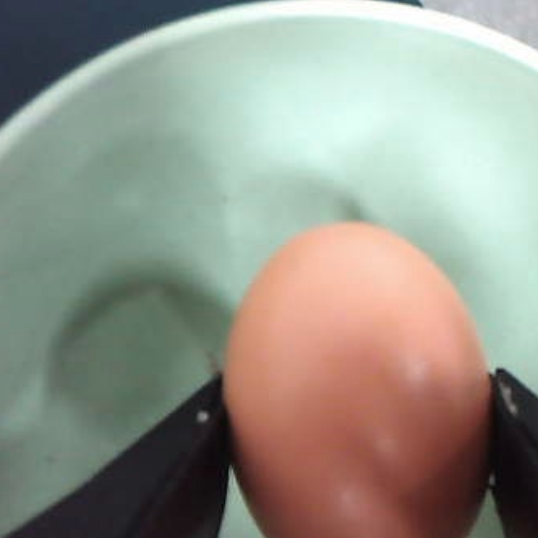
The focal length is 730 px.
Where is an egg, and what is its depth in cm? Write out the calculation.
Position in the image: (358, 381)
Edge pixels: (229, 410), (490, 410)
Apparent size = 490 - 229 = 261 px
Physical size ~ 3.8 cm
Distance = focal length * physical size / apparent size = 730 * 3.8 / 261 = 10.6 cm
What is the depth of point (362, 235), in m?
0.114
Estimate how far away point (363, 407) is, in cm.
9.7
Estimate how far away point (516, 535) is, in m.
0.107
